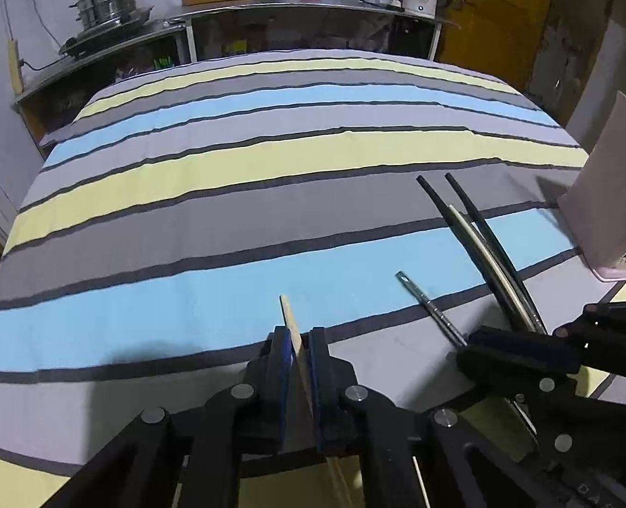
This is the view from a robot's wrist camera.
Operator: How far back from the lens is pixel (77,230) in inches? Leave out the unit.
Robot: 6
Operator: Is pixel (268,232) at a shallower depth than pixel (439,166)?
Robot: Yes
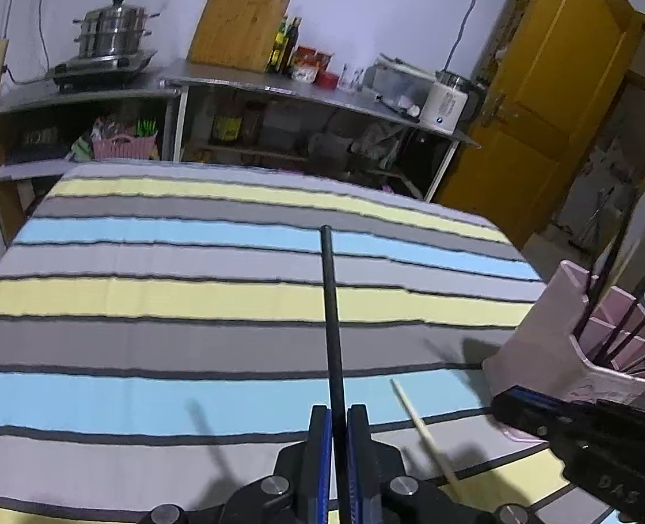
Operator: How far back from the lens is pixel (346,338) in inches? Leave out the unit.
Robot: 12
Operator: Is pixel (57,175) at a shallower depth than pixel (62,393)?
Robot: No
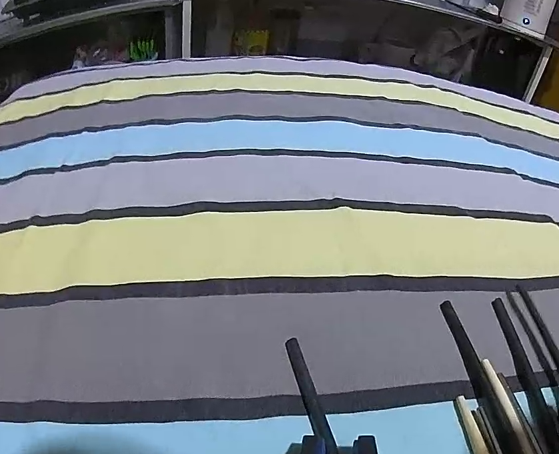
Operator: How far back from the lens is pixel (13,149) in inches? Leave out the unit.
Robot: 10
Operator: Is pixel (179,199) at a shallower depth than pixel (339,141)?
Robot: Yes
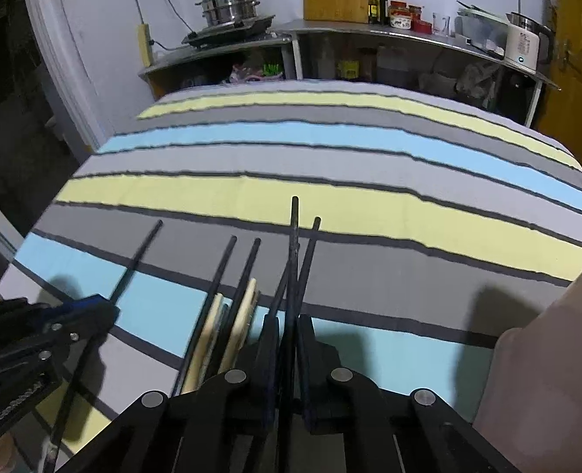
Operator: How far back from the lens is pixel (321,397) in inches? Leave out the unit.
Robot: 3
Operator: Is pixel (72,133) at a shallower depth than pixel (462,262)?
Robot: No
